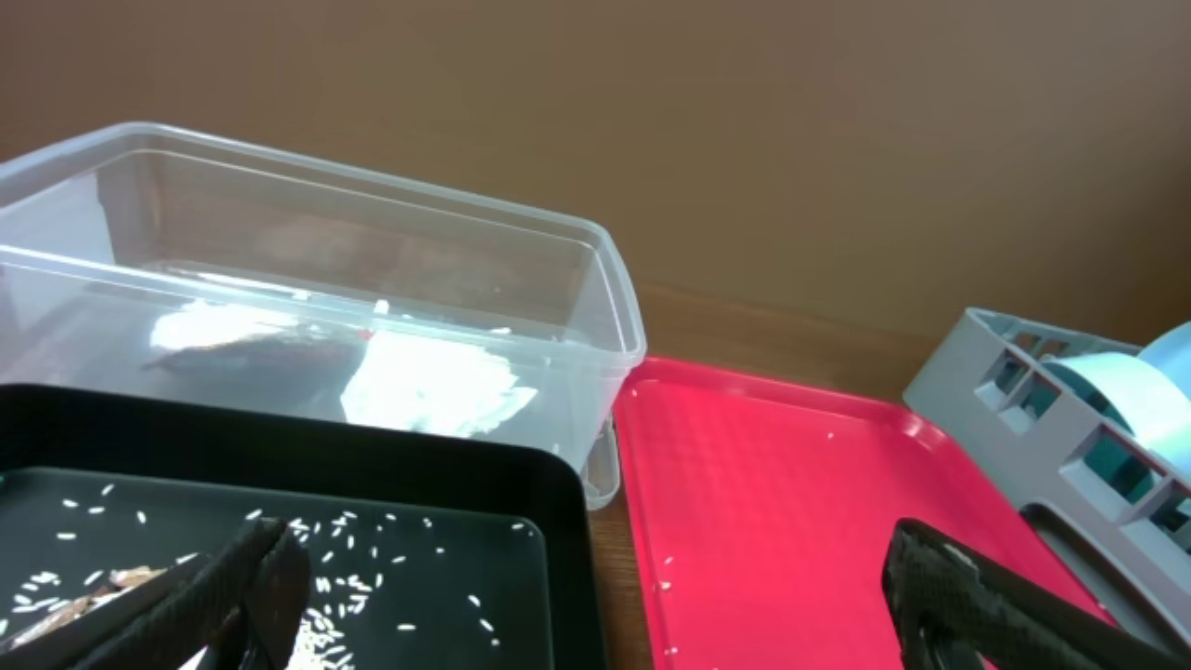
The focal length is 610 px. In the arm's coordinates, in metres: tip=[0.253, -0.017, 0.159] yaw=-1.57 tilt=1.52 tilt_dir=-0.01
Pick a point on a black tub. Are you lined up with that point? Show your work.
Black tub: at (468, 542)
Where the gripper would land if lowered straight down: below the picture
Error right in the picture ≈ -0.018 m
Error up in the picture ≈ 0.144 m
Picture right, in the arm's axes = (cos(yaw), sin(yaw)) = (cos(-1.57), sin(-1.57)) = (0.001, -1.000)
Picture up, in the arm's axes = (-sin(yaw), cos(yaw)) = (1.000, 0.001)
Move = error right × picture right + error up × picture up = -0.018 × (0.001, -1.000) + 0.144 × (1.000, 0.001) = (0.144, 0.018) m
Goal = tip + move = (0.253, -0.017) + (0.144, 0.018) = (0.397, 0.001) m
Length of the move = √(0.144² + 0.018²) = 0.145 m
Lined up (within 0.02 m)? 0.145 ≥ 0.02, so no
